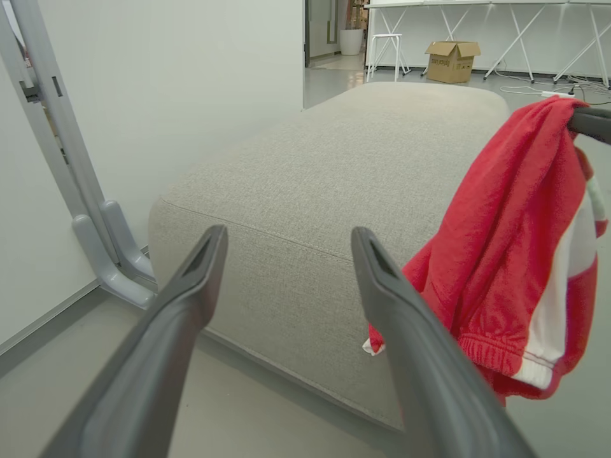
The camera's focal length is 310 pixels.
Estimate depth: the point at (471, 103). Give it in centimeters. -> 84 cm.
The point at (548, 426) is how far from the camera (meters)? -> 0.51 m.
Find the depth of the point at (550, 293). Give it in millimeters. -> 187 mm.
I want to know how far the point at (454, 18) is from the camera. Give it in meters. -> 2.95 m.
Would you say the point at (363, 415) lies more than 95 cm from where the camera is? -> No.
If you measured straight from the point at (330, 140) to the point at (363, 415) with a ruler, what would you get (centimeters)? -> 44 cm.
